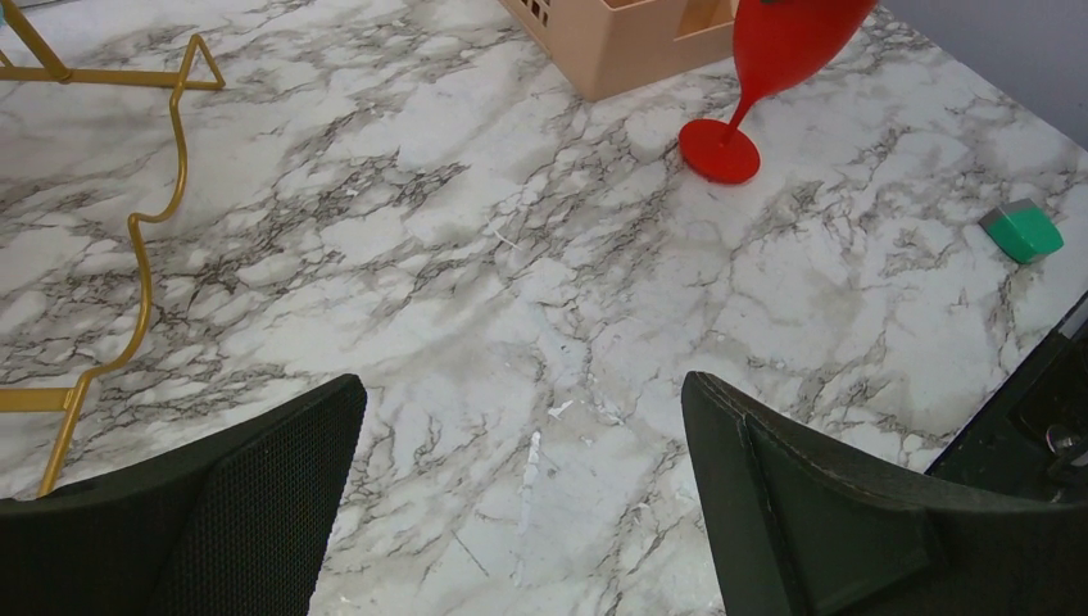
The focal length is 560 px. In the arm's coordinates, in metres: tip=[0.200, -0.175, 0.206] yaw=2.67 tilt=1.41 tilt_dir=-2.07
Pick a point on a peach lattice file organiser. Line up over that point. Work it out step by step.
Peach lattice file organiser: at (621, 44)
Where the gripper would land: (490, 521)
Error right in the image: about 0.089 m
Error up in the image: about 0.363 m
Image right, in the arm's axes = (cos(yaw), sin(yaw)) = (cos(2.67), sin(2.67)) = (-0.891, 0.454)
Image up, in the arm's axes = (-sin(yaw), cos(yaw)) = (-0.454, -0.891)
Move = error right * image right + error up * image up = 0.089 * (-0.891, 0.454) + 0.363 * (-0.454, -0.891) = (-0.244, -0.283) m
Goal = tip + move = (0.200, -0.175) + (-0.244, -0.283) = (-0.044, -0.458) m
Length of the move = sqrt((-0.244)^2 + (-0.283)^2) = 0.374 m
Lined up already (within 0.02 m)? 0.374 >= 0.02, so no
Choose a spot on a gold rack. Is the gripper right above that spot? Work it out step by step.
Gold rack: at (54, 401)
Where the gripper would land: (490, 521)
Error right in the image: about -0.219 m
Error up in the image: about 0.044 m
Image right, in the arm's axes = (cos(yaw), sin(yaw)) = (cos(2.67), sin(2.67)) = (-0.891, 0.454)
Image up, in the arm's axes = (-sin(yaw), cos(yaw)) = (-0.454, -0.891)
Move = error right * image right + error up * image up = -0.219 * (-0.891, 0.454) + 0.044 * (-0.454, -0.891) = (0.175, -0.139) m
Goal = tip + move = (0.200, -0.175) + (0.175, -0.139) = (0.375, -0.314) m
Length of the move = sqrt(0.175^2 + (-0.139)^2) = 0.223 m
Lined up (within 0.02 m)? 0.223 >= 0.02, so no
